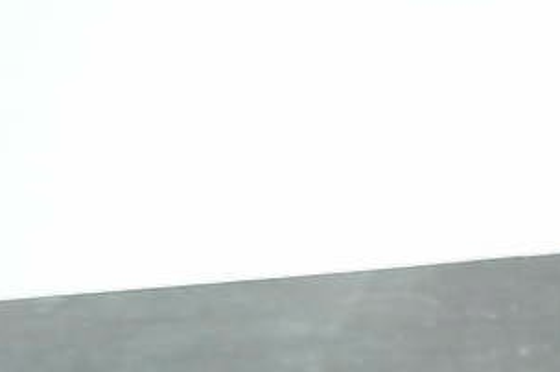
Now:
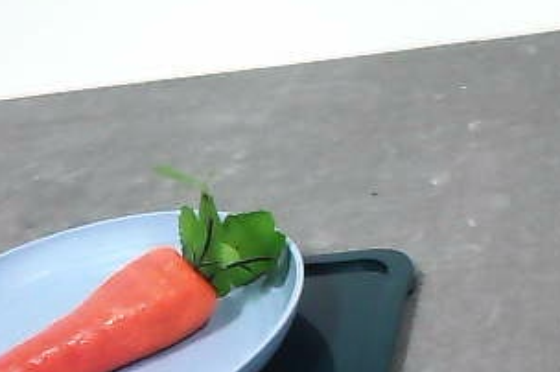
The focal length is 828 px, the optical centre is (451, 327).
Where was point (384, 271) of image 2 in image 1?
out of view
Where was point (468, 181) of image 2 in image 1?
out of view
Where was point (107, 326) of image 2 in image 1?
out of view
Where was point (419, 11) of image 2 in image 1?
[471, 231]
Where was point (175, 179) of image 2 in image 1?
out of view
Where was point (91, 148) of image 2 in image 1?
[179, 353]
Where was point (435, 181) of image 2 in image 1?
out of view
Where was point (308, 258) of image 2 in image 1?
out of view
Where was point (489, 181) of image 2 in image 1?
out of view
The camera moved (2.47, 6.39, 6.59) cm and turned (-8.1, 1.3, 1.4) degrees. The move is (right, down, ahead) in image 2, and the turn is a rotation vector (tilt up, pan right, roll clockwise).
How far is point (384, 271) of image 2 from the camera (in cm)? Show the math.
Match in image 1: out of view, so can't triangulate
Depth by eye ≈ 40.5 cm
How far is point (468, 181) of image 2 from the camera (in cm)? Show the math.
Match in image 1: out of view, so can't triangulate
Depth by eye ≈ 48.7 cm
